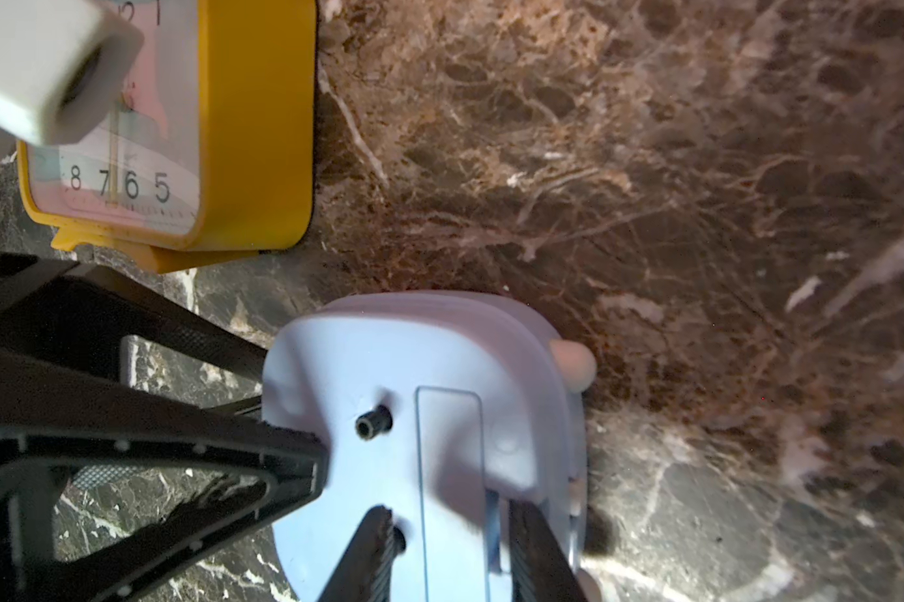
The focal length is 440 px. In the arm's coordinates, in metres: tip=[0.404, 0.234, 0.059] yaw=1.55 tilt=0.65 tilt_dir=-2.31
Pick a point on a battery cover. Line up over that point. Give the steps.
Battery cover: pixel (451, 447)
Spot straight below the gripper: (461, 512)
Gap right in the picture ≈ -0.002 m
Gap up in the picture ≈ 0.013 m
Picture right, in the arm's axes = (cos(yaw), sin(yaw)) = (cos(1.55), sin(1.55)) = (0.021, 1.000)
Picture up, in the arm's axes = (-sin(yaw), cos(yaw)) = (-1.000, 0.021)
Move = gap right * picture right + gap up * picture up = -0.002 * (0.021, 1.000) + 0.013 * (-1.000, 0.021) = (-0.013, -0.002) m
New position = tip + move = (0.404, 0.234) + (-0.013, -0.002) = (0.391, 0.232) m
Length of the move = sqrt((-0.013)^2 + (-0.002)^2) = 0.013 m
Lined up to begin with (within 0.02 m)? 0.013 < 0.02, so yes
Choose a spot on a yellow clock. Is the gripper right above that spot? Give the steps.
Yellow clock: pixel (246, 76)
Spot straight below the gripper: (461, 512)
Gap right in the picture ≈ -0.081 m
Gap up in the picture ≈ 0.105 m
Picture right, in the arm's axes = (cos(yaw), sin(yaw)) = (cos(1.55), sin(1.55)) = (0.021, 1.000)
Picture up, in the arm's axes = (-sin(yaw), cos(yaw)) = (-1.000, 0.021)
Move = gap right * picture right + gap up * picture up = -0.081 * (0.021, 1.000) + 0.105 * (-1.000, 0.021) = (-0.107, -0.079) m
New position = tip + move = (0.404, 0.234) + (-0.107, -0.079) = (0.297, 0.155) m
Length of the move = sqrt((-0.107)^2 + (-0.079)^2) = 0.133 m
Lined up (within 0.02 m)? 0.133 >= 0.02, so no
